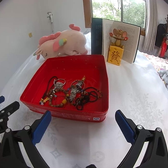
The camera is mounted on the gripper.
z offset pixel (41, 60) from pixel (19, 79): 11.5 cm
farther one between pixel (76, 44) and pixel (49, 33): pixel (49, 33)
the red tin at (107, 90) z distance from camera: 18.0 cm
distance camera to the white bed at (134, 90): 24.2 cm
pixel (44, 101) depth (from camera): 24.1 cm
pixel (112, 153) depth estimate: 12.4 cm
